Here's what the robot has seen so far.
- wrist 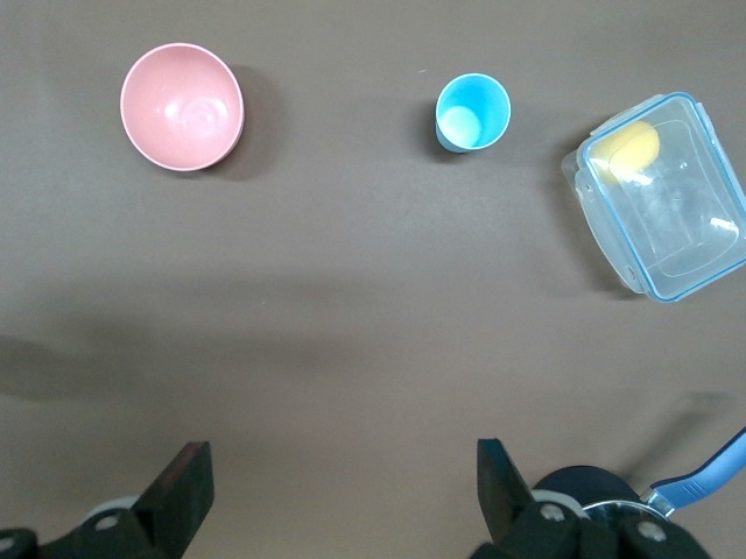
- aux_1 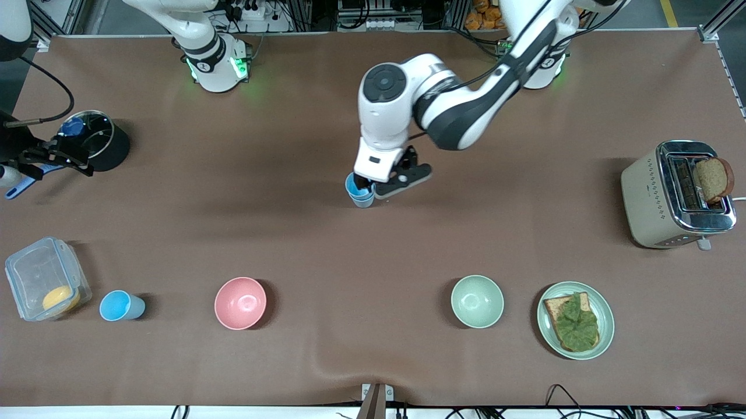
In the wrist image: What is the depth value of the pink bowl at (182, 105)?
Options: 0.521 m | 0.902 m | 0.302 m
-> 0.521 m
